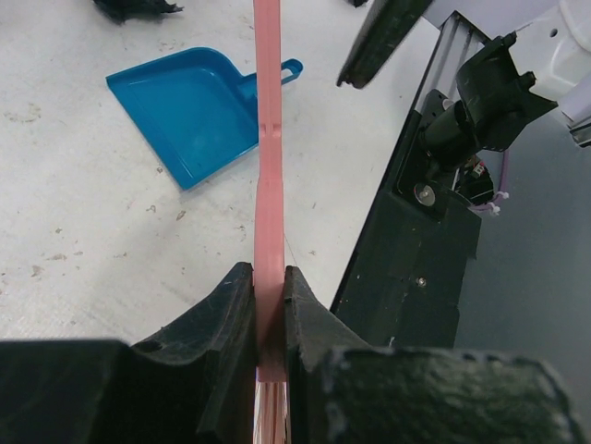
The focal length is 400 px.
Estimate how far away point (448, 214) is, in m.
0.474
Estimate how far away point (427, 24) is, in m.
0.617
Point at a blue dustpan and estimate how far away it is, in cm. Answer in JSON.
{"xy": [186, 96], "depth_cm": 38.5}
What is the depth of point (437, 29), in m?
0.627
